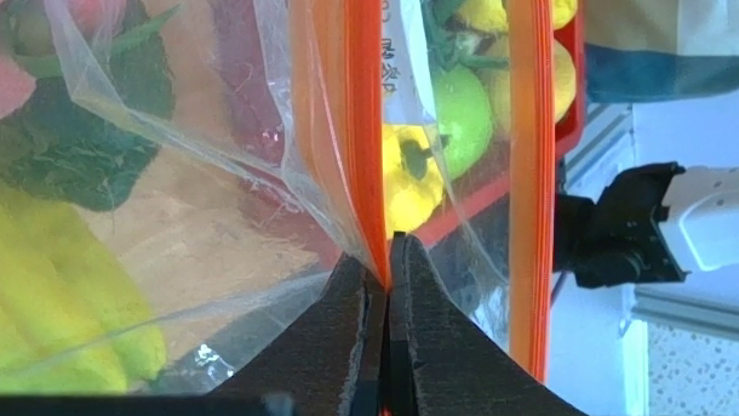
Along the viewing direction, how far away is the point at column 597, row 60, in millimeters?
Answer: 683mm
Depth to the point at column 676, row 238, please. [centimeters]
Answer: 54.0cm
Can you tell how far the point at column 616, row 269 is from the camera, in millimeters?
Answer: 578mm
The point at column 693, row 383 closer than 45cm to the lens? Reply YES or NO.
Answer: NO
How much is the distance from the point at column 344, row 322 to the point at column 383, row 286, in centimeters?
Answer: 1.8cm
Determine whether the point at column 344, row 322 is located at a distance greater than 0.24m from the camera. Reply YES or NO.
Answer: NO
